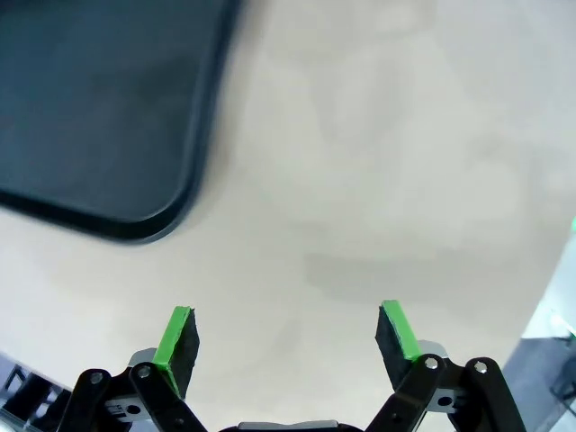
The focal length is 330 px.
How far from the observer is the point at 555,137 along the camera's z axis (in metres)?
0.184

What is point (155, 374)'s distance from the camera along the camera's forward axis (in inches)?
3.54

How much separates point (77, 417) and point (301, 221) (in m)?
0.169

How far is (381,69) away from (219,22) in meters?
0.102

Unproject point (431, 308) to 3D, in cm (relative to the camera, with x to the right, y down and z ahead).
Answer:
(11.2, 6.8, 23.1)

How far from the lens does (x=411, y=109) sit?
18.6cm

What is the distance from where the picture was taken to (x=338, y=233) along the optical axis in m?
0.212

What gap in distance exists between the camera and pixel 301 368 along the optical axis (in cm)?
25.0

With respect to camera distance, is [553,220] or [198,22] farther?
[553,220]

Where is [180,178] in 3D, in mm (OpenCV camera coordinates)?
(-68, -27, 199)

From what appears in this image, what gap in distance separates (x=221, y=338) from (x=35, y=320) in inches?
8.04

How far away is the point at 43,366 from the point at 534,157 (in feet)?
1.693

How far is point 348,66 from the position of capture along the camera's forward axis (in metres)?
0.179

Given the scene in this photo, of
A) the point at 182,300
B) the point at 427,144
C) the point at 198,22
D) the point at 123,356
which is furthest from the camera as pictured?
the point at 123,356

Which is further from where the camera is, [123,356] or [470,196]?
[123,356]

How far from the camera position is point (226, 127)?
19.3cm

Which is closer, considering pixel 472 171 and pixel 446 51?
pixel 446 51

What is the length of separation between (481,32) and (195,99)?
195 mm

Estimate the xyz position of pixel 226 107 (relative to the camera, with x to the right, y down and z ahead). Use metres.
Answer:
(-0.037, -0.070, 0.189)

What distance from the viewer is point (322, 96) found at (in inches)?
7.31

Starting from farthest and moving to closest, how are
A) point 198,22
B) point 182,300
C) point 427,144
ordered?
point 182,300 > point 427,144 > point 198,22

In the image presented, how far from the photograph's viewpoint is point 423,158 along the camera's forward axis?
7.68 inches

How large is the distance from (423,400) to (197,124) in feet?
0.596
